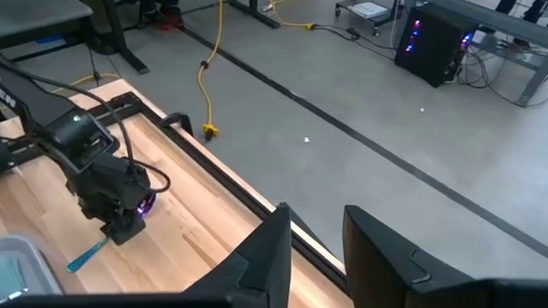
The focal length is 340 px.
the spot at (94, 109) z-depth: 90.4 centimeters.
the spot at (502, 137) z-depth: 227.1 centimeters.
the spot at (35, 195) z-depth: 71.3 centimeters.
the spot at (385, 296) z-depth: 6.7 centimeters.
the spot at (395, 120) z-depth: 236.5 centimeters.
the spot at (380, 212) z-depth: 177.6 centimeters.
